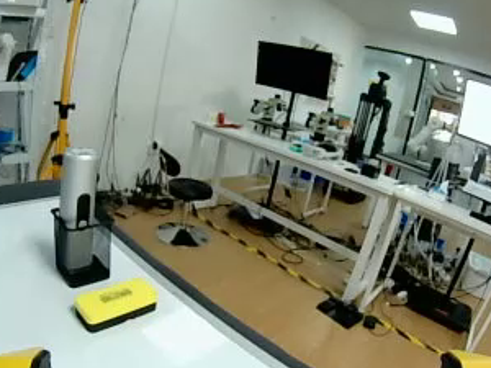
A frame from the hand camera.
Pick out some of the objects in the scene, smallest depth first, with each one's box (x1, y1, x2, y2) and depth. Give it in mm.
1. yellow whiteboard eraser: [74, 278, 157, 332]; 395 mm
2. silver cylinder: [59, 147, 98, 229]; 414 mm
3. black stool: [157, 178, 213, 247]; 2174 mm
4. black monitor: [255, 41, 332, 100]; 2352 mm
5. ceiling light panel: [409, 10, 457, 34]; 3656 mm

